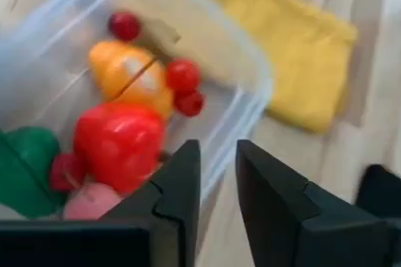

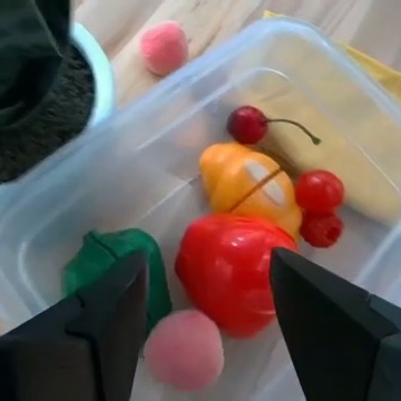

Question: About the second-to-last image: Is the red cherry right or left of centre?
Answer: Left

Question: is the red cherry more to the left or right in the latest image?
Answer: Right

